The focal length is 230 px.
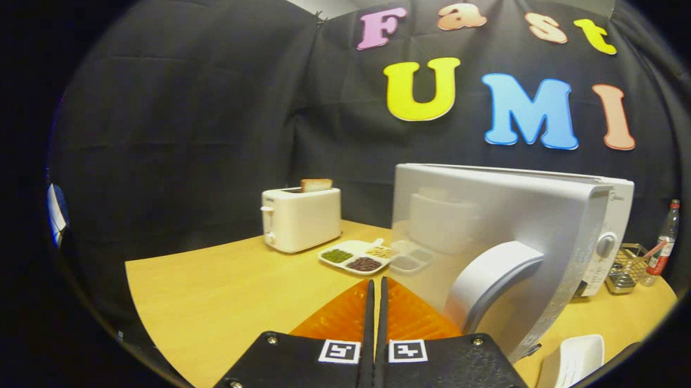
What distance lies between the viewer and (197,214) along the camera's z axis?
773mm

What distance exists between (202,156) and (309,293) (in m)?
0.744

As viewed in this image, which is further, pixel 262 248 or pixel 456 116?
pixel 456 116

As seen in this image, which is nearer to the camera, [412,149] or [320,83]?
[412,149]

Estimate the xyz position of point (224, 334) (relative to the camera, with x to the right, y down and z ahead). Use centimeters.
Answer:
(-18.2, 22.1, 22.6)

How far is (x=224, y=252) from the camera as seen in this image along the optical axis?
20.58 inches

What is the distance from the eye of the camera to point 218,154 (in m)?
0.819

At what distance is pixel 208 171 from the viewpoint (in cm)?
80.0

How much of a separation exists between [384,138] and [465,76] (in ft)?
1.344

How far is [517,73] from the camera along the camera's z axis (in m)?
0.521

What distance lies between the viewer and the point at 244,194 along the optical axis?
0.920 meters

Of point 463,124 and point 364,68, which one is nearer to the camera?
point 463,124

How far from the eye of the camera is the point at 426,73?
0.719 meters

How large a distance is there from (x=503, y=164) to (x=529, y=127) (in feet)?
0.573

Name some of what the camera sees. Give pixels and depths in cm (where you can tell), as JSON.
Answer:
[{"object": "orange mat", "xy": [348, 314], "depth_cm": 9.8}, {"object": "microwave", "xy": [593, 238]}, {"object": "wooden table", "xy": [222, 299], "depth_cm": 31.8}, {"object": "bottle", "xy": [664, 245]}, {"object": "white toaster", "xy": [301, 217], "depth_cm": 54.2}, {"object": "white dish", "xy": [576, 363]}]

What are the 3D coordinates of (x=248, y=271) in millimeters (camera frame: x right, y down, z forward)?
(-213, 186, 433)

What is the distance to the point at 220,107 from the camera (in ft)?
2.587

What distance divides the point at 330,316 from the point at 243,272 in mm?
407
